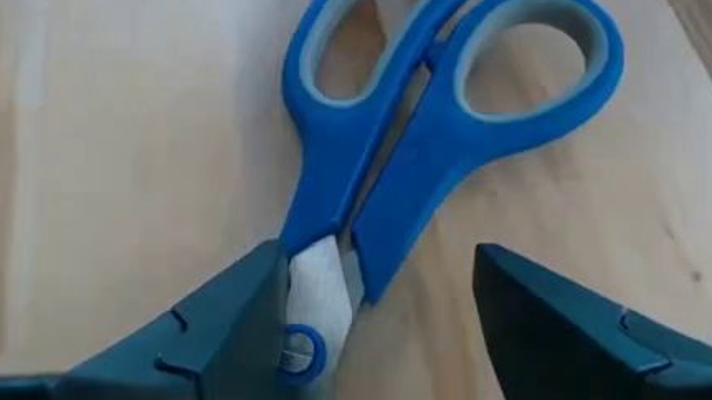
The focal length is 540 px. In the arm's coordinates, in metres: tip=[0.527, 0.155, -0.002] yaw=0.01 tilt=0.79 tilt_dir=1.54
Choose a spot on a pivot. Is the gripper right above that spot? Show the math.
Pivot: pixel (299, 354)
Spot straight below the gripper: (388, 263)
Offset right in the picture ≈ -0.017 m
Offset up in the picture ≈ -0.019 m
Picture right, in the arm's axes = (cos(yaw), sin(yaw)) = (cos(0.01), sin(0.01)) = (1.000, 0.010)
Picture up, in the arm's axes = (-sin(yaw), cos(yaw)) = (-0.010, 1.000)
Move = offset right × picture right + offset up × picture up = -0.017 × (1.000, 0.010) + (-0.019) × (-0.010, 1.000) = (-0.017, -0.019) m
Goal = tip + move = (0.527, 0.155) + (-0.017, -0.019) = (0.510, 0.136) m
Distance to move = √((-0.017)² + (-0.019)²) = 0.025 m
Lined up (within 0.02 m)? 0.025 ≥ 0.02, so no
